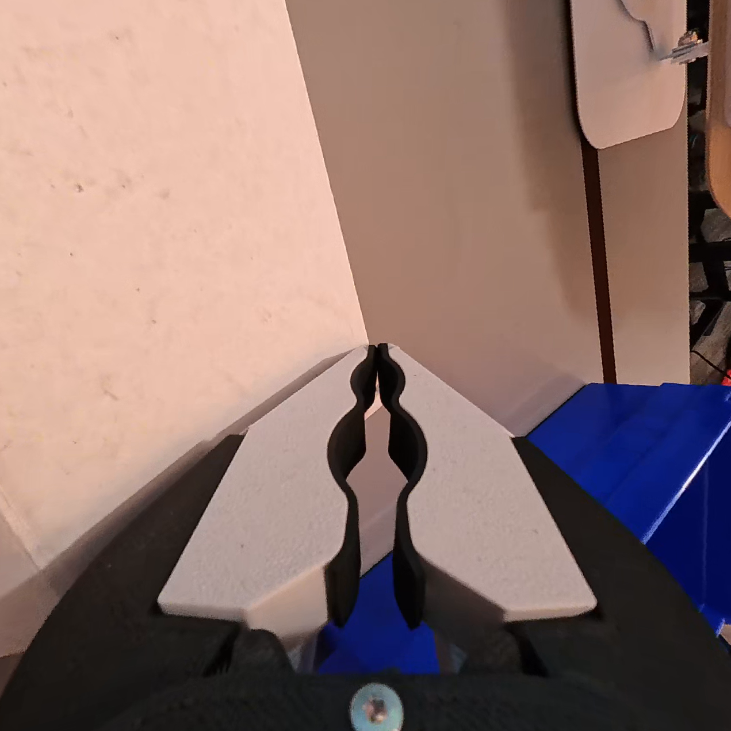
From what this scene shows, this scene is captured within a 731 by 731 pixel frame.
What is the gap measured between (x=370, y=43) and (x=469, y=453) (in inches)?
7.48

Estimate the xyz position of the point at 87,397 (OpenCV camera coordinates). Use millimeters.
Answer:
(-53, 7, 90)

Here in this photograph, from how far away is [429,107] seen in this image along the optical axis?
226 millimetres

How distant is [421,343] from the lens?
0.788 ft

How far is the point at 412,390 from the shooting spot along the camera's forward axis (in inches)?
4.26

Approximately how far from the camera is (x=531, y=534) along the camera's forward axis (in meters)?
0.072

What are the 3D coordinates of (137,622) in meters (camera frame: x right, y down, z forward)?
(-0.030, 0.034, 0.061)

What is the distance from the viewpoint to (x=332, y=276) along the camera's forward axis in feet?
0.446

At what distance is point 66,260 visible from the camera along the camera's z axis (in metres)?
0.087

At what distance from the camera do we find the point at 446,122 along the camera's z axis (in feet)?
0.767

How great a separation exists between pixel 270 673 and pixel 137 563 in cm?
2.8

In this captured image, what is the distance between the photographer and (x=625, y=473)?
0.780 ft

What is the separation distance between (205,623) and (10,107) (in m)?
0.088

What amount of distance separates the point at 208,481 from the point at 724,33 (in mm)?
279

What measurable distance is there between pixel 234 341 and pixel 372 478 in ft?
0.451

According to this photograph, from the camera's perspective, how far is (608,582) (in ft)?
0.212

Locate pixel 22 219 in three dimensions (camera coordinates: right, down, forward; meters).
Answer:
(-0.058, -0.024, 0.082)
